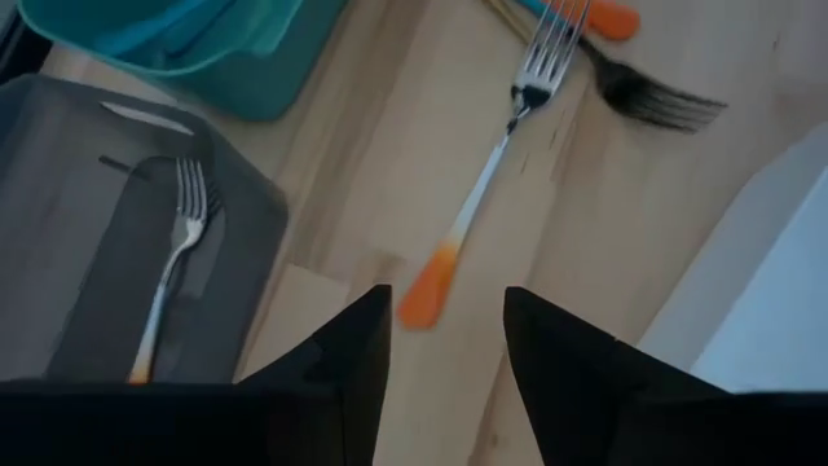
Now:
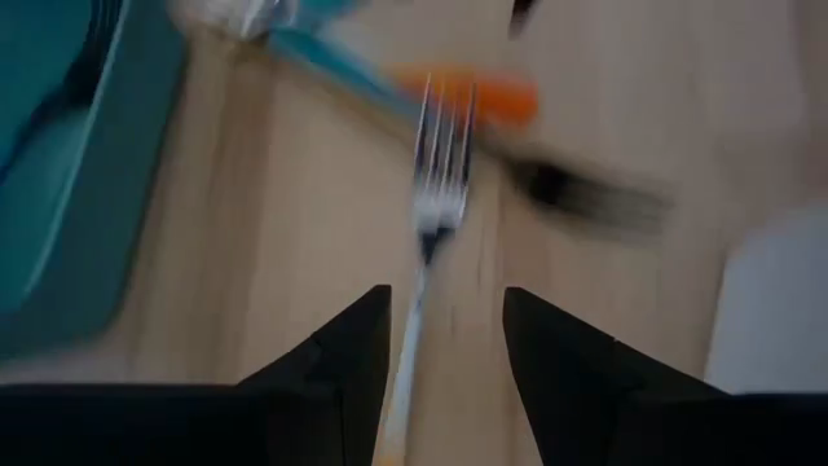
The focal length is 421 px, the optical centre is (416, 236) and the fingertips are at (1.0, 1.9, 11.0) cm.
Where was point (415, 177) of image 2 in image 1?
[527, 54]
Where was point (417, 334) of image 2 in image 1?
[495, 166]
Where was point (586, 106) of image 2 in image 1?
[675, 40]
